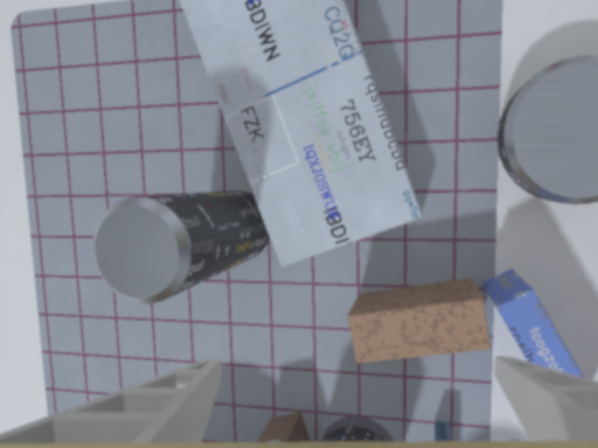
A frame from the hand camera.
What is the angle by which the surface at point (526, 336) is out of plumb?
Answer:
Approximately 90 deg.
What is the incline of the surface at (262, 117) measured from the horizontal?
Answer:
Approximately 0 deg.
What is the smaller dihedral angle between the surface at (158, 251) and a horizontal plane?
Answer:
Approximately 0 deg.
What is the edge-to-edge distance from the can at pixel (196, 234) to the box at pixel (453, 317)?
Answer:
Approximately 77 mm.
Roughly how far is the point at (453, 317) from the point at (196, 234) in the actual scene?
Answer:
Approximately 153 mm.
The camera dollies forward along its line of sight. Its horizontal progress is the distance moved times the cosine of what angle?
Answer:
Approximately 74 deg.
